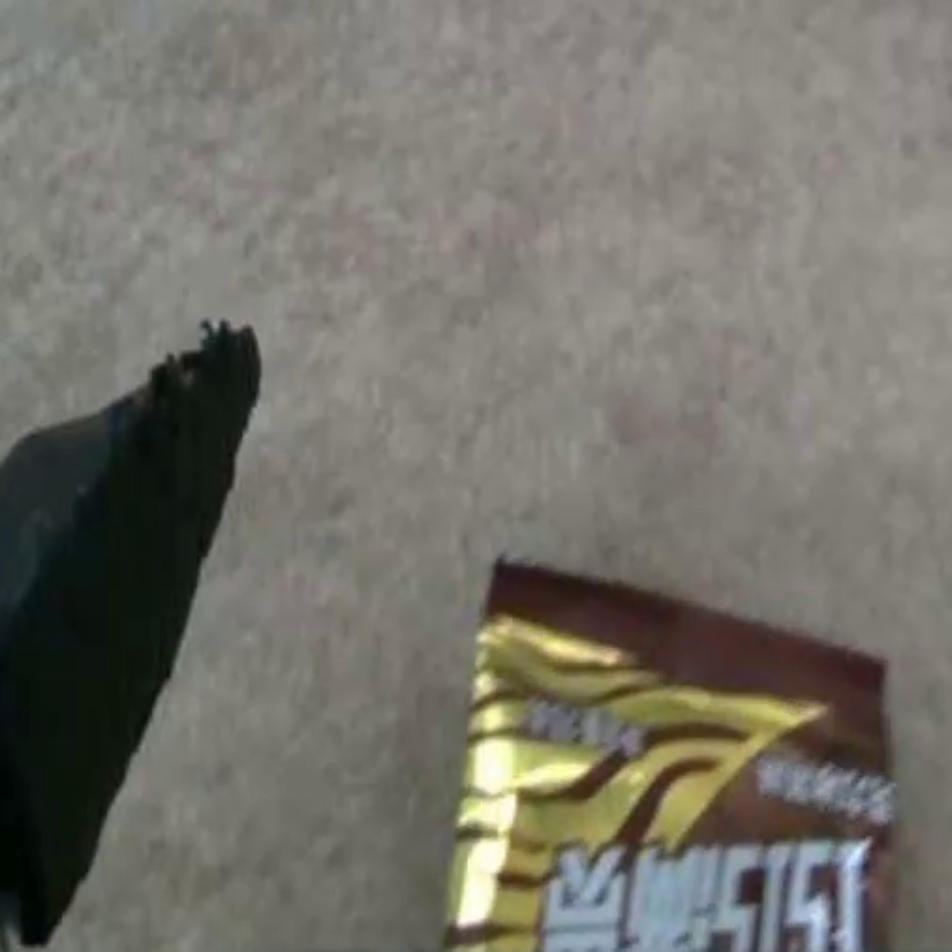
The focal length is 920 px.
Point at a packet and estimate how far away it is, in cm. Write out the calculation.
Position in the image: (680, 791)
Opposite edges: (467, 758), (895, 798)
Apparent span = √((895 − 467)² + (798 − 758)²) = 430 px
Physical span ≈ 7.7 cm
Depth = focal length × physical span / apparent span = 920 × 7.7 / 430 = 16.5 cm
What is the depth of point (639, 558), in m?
0.199
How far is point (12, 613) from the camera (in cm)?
7.1
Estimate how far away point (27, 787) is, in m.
0.071
